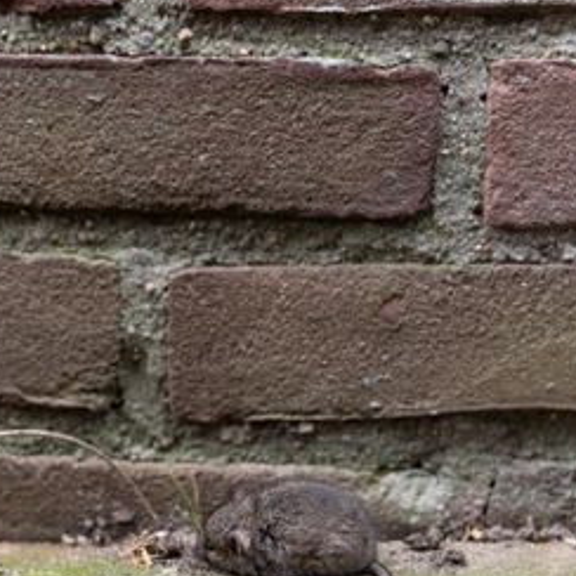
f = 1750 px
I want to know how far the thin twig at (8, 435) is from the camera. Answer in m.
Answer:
The range from the camera to the thin twig at (8, 435) is 0.602 m.
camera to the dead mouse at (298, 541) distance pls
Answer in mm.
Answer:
The dead mouse at (298, 541) sits 559 mm from the camera.
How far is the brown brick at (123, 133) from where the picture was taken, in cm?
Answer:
The camera sees the brown brick at (123, 133) at a depth of 58.3 cm.
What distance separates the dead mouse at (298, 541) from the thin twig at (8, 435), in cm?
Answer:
The Euclidean distance from the dead mouse at (298, 541) to the thin twig at (8, 435) measures 11.0 cm.
